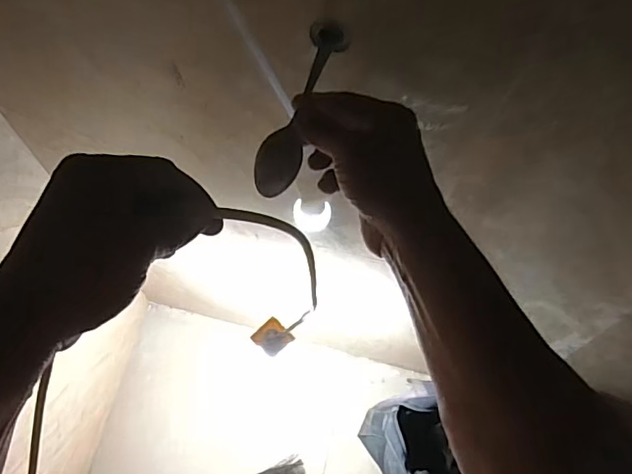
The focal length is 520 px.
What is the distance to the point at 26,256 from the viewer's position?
0.244m

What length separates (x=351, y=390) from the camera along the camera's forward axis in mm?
1280

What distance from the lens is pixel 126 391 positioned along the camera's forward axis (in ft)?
4.062

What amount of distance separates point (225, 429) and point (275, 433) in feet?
0.417

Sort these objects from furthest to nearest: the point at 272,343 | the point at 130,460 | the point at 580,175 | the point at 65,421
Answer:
the point at 130,460 > the point at 65,421 > the point at 272,343 > the point at 580,175

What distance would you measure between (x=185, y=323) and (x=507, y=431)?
1078 mm

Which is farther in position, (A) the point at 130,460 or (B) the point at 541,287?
(A) the point at 130,460

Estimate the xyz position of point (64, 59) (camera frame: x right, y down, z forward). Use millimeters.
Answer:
(-268, -188, 537)

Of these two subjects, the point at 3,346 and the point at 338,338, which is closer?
the point at 3,346

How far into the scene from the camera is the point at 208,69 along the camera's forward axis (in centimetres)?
50.0

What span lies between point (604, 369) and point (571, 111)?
2.002ft

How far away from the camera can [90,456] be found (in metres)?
1.153

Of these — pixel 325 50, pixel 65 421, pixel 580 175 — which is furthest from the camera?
pixel 65 421

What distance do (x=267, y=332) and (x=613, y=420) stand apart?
551 millimetres

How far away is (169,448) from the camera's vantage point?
3.998ft

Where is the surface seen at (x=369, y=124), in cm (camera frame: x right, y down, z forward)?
(3.7, -8.1, 39.1)

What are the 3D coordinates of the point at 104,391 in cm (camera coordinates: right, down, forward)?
(-51.4, 37.4, 117.6)

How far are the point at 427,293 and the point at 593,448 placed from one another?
12.9 centimetres

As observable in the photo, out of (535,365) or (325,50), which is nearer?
(535,365)

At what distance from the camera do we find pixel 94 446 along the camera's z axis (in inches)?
45.77

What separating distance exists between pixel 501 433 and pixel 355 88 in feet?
0.996

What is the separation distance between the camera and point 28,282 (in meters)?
0.241

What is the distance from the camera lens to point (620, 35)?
39.6cm
